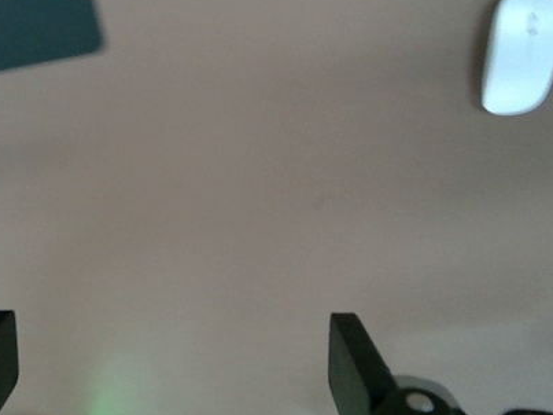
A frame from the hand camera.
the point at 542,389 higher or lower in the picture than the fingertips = Lower
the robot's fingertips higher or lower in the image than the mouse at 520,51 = Lower
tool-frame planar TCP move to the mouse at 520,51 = Right 282 millimeters; up 112 millimeters
